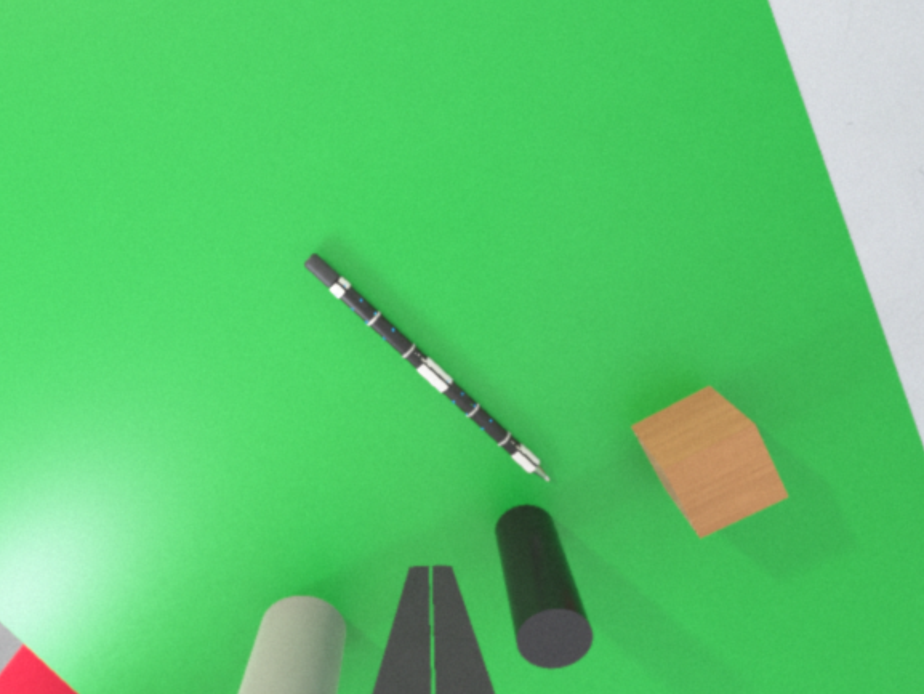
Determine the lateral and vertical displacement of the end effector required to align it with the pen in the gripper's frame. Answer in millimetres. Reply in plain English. To line the gripper up with the pen, it should move 2 mm to the left and 19 mm up.
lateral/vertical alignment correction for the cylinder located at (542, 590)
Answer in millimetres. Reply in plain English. In its own frame, the gripper should go toward the cylinder located at (542, 590) by 43 mm to the right and 54 mm down.
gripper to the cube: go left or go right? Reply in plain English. The cube is positioned to the gripper's right.
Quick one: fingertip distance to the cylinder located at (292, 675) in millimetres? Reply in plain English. The distance from the fingertips to the cylinder located at (292, 675) is 138 mm.
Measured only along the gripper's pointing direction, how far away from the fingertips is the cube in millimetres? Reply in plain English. Only counting the approach direction, the cube is forward of the fingertip plane by 77 mm.
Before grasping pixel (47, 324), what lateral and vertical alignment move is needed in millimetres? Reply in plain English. To aim the arm at pixel (47, 324), jog it 156 mm to the left and 34 mm up.
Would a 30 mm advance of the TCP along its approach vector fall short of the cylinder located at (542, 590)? Yep.
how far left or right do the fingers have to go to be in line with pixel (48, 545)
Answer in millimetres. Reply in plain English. Compared with the fingertips, pixel (48, 545) sits off to the side by 179 mm to the left.
